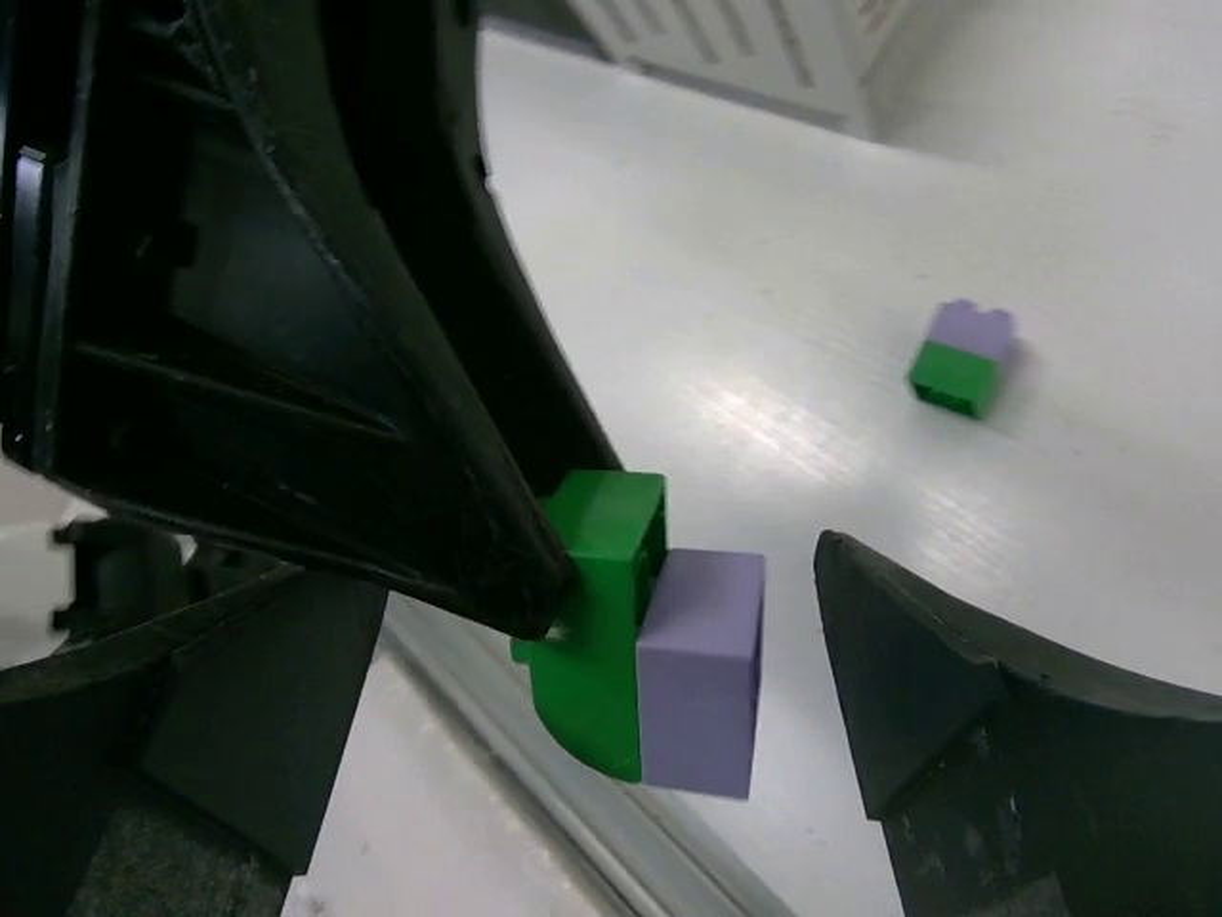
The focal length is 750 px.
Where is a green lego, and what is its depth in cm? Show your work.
Location: (608, 514)
Edges: (573, 752), (604, 473)
Apparent span = √((604 − 573)² + (752 − 473)²) = 281 px
Real span ≈ 5.0 cm
Distance from the camera = focal length × real span / apparent span = 750 × 5.0 / 281 = 13.3 cm
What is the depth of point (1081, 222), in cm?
33.7
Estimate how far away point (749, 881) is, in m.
0.342
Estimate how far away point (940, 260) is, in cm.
36.4
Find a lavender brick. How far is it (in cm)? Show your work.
Location: (701, 631)
Edges: (689, 790), (706, 552)
Apparent span = √((706 − 689)² + (790 − 552)²) = 239 px
Real span ≈ 4.1 cm
Distance from the camera = focal length × real span / apparent span = 750 × 4.1 / 239 = 12.9 cm
